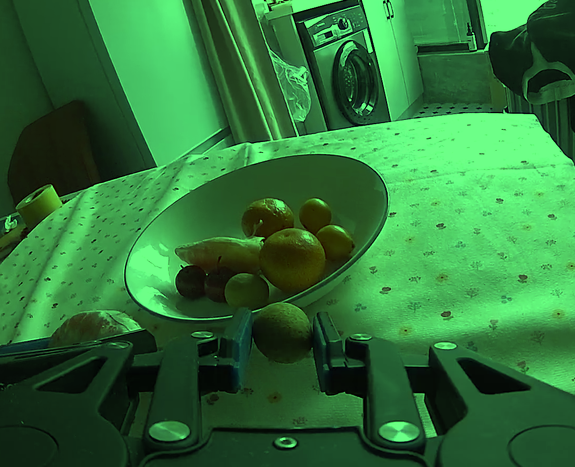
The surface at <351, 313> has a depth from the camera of 0.23 metres.
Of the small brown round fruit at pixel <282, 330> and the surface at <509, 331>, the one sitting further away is the surface at <509, 331>.
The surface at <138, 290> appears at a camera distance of 0.26 metres.
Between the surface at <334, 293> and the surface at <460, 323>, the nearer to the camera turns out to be the surface at <460, 323>.
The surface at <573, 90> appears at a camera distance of 0.77 metres.
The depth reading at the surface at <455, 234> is 0.26 metres.
